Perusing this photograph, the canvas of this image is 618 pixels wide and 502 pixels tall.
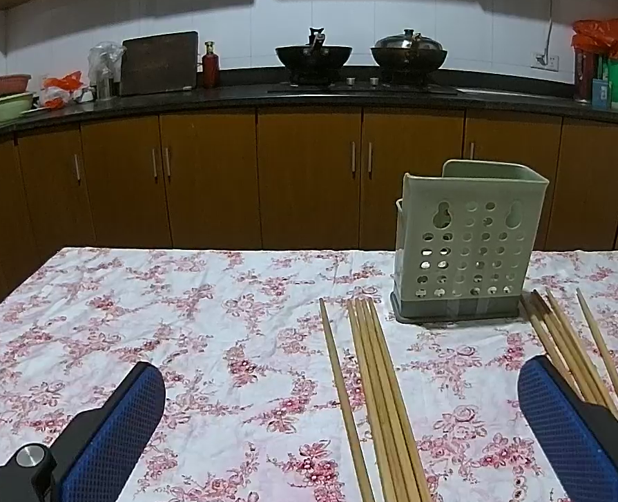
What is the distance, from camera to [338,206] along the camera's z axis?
1.605 m

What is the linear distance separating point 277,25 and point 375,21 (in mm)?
470

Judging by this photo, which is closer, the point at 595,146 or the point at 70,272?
the point at 70,272

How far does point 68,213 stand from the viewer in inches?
66.18

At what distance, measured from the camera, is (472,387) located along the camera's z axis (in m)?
0.308

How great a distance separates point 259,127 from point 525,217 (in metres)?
1.278

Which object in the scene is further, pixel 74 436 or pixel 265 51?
pixel 265 51

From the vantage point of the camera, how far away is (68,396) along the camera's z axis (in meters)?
0.297

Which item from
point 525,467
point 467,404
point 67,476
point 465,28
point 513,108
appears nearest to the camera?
point 67,476

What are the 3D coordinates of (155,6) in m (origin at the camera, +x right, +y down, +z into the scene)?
(-0.814, -1.242, 1.834)

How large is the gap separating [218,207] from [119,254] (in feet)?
3.613

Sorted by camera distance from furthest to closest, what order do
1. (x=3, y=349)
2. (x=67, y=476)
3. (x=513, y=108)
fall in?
(x=513, y=108) > (x=3, y=349) > (x=67, y=476)

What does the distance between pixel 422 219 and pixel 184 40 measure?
195.6 cm

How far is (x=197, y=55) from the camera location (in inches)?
75.71

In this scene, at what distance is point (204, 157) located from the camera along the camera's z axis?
1.554 m

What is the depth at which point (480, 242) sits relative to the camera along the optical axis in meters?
0.362

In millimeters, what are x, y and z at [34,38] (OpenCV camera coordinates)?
(-1652, -1224, 1897)

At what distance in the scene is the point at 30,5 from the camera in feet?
5.962

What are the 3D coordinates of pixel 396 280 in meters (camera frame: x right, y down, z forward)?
(0.086, 0.029, 0.412)

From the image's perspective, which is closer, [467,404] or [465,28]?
[467,404]

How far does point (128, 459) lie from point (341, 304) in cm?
35.0

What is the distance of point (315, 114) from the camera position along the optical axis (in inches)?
57.80

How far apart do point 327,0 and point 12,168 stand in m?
1.659
